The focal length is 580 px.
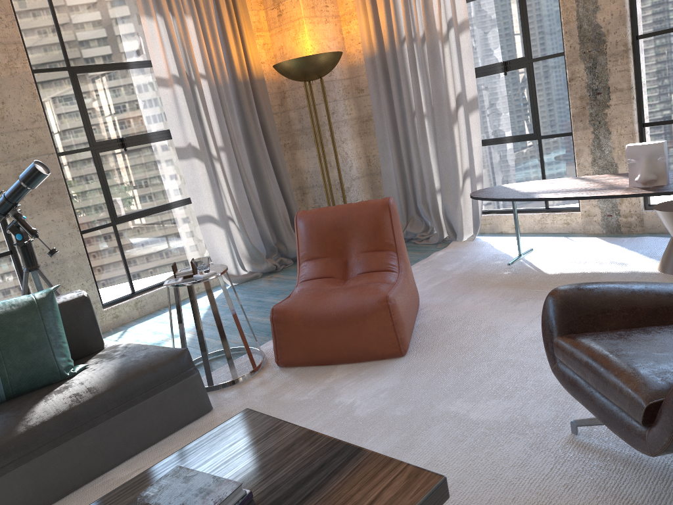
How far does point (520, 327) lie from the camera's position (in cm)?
319

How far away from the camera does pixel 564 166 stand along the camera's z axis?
190 inches

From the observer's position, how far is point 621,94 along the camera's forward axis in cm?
428

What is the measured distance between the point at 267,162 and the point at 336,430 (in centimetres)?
353

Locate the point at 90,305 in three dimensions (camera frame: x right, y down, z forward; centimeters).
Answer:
(-129, 28, 306)

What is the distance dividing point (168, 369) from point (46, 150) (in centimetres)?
247

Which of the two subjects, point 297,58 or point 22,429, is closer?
point 22,429

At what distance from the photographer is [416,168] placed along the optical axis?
5399 millimetres

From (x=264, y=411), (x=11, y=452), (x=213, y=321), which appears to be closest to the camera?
(x=11, y=452)

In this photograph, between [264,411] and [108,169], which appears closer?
[264,411]

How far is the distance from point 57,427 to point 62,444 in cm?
8

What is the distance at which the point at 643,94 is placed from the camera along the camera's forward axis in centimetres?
427

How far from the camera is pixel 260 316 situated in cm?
431

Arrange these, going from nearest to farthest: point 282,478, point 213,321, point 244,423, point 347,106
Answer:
point 282,478 < point 244,423 < point 213,321 < point 347,106

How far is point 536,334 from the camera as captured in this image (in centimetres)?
307

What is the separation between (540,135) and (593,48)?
2.62 feet

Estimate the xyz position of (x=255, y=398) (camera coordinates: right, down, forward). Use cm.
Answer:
(-42, 75, 299)

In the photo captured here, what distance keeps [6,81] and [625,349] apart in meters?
4.29

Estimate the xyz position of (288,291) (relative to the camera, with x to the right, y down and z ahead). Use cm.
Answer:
(-40, 32, 481)

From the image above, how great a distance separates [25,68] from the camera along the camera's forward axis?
4254 millimetres

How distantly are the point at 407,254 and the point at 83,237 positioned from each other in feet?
8.69

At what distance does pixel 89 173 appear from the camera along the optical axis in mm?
4672
